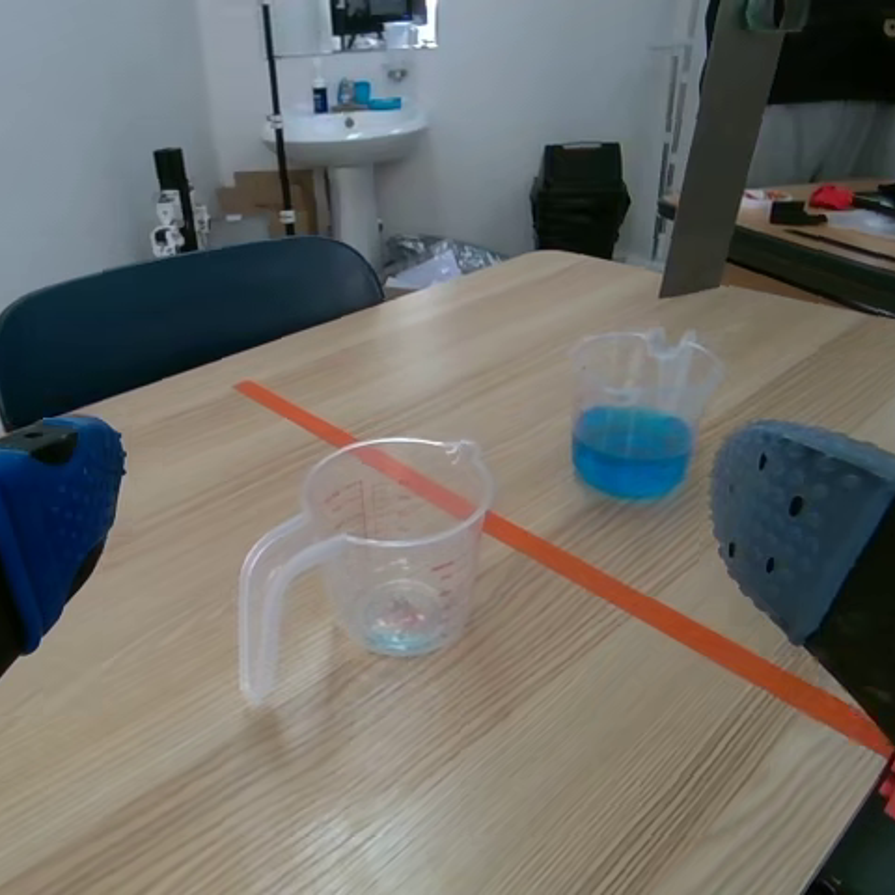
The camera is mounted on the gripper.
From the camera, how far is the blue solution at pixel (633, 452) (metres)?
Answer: 0.466 m
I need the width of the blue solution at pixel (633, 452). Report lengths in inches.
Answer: 2.9 in
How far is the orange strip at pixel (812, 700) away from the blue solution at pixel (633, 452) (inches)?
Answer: 6.9 in
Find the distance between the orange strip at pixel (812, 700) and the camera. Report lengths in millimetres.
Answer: 340 mm
